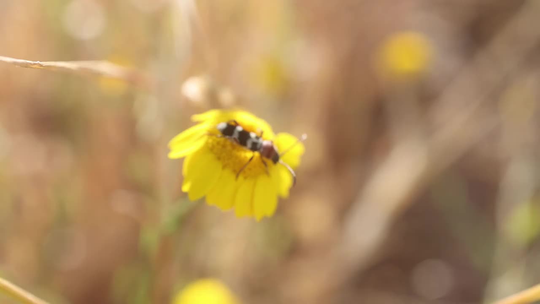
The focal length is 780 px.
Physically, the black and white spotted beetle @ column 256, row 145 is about 15 mm in length.
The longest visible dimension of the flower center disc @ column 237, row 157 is 10 mm.
